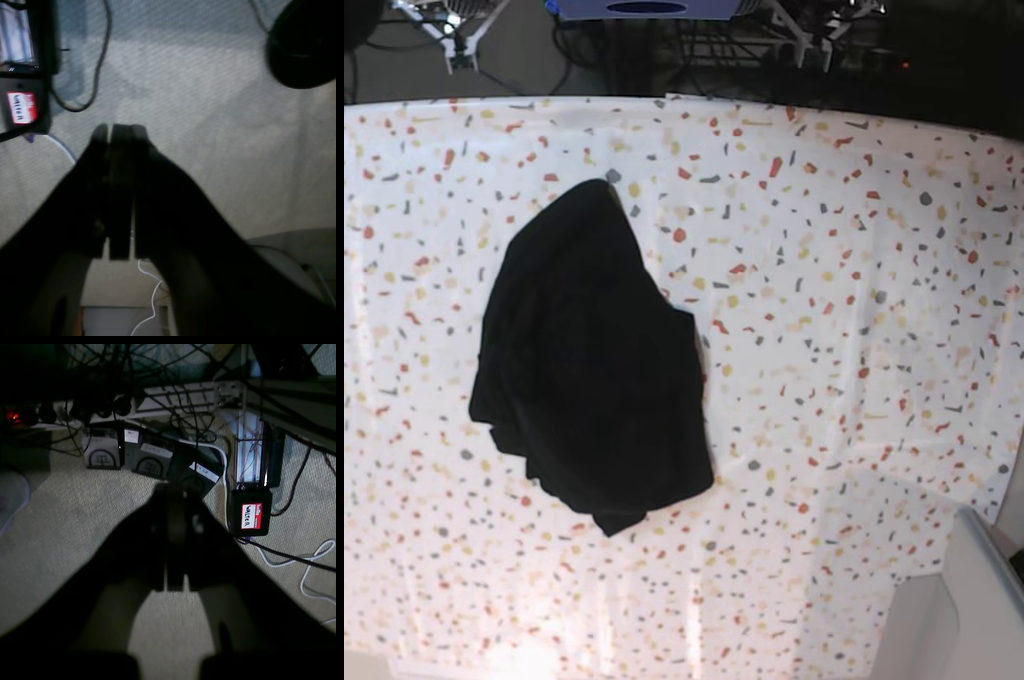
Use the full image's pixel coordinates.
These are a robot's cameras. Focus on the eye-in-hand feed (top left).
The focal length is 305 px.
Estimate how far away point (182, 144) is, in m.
0.747
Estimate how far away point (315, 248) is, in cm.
112.7
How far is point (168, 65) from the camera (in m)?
0.604
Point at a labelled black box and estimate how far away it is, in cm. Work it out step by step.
Position in the image: (22, 108)
Edge pixels: (1, 106), (48, 99)
Apparent size = √((48 - 1)² + (106 - 99)²) = 48 px
Physical size ≈ 9.5 cm
Distance = focal length · physical size / apparent size = 305 · 9.5 / 48 = 60.4 cm
